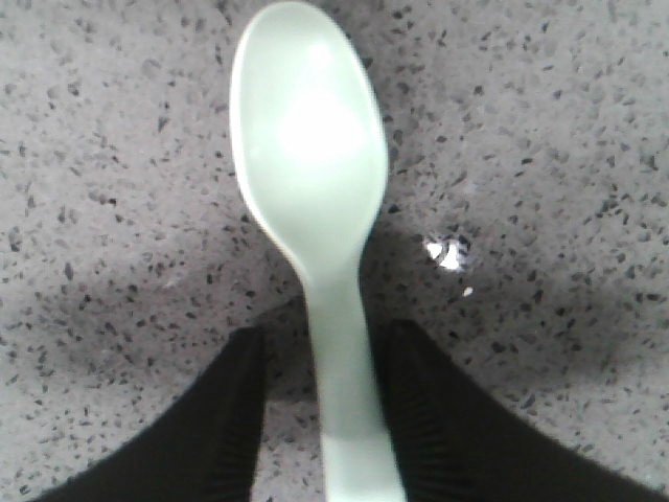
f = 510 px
**Question:** What's the distance to the surface at <470, 154> from the camera position in cm?
**Answer:** 12.4 cm

**Question:** What's the distance to the surface at <258, 114> from the camera position in cm?
**Answer:** 11.3 cm

**Question:** What's the distance to the surface at <206, 365> from the camera position in cm?
**Answer:** 9.6 cm

